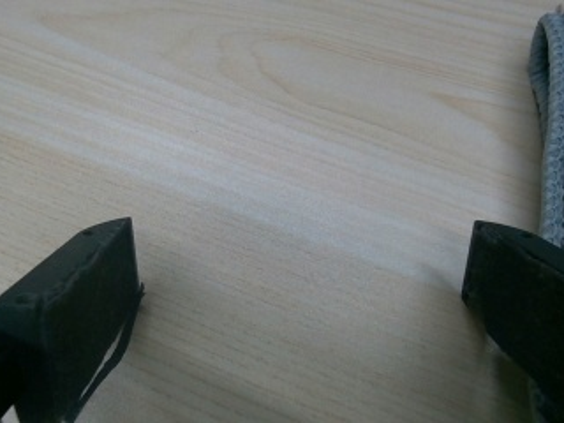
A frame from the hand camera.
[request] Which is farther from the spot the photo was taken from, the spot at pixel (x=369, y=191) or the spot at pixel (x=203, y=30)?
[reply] the spot at pixel (x=203, y=30)
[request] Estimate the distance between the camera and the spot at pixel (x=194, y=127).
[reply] approximately 0.128 metres
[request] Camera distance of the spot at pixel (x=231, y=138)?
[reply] approximately 0.126 metres
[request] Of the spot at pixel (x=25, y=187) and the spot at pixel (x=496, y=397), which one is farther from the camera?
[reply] the spot at pixel (x=25, y=187)
